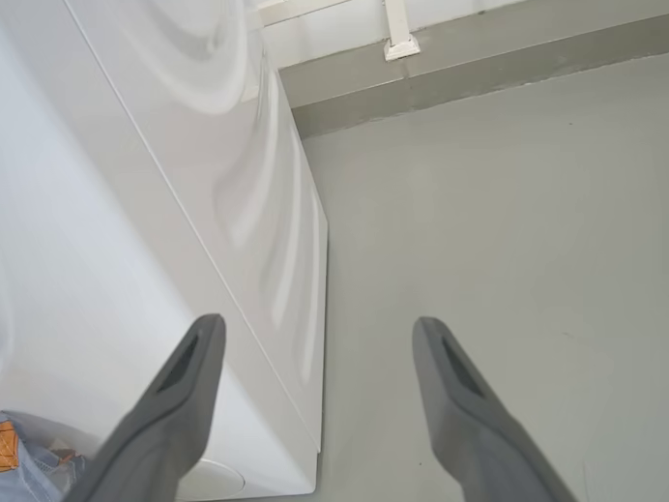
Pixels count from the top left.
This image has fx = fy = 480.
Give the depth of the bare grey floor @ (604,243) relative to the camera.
About 568 millimetres.
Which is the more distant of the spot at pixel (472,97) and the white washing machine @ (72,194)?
I'd go with the spot at pixel (472,97).
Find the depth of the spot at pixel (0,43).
163 millimetres or so.
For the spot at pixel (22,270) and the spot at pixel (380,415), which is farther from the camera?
I think the spot at pixel (380,415).
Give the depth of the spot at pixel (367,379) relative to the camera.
Maybe 512 millimetres.
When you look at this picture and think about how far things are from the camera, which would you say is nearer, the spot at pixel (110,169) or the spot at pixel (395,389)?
The closer one is the spot at pixel (110,169).
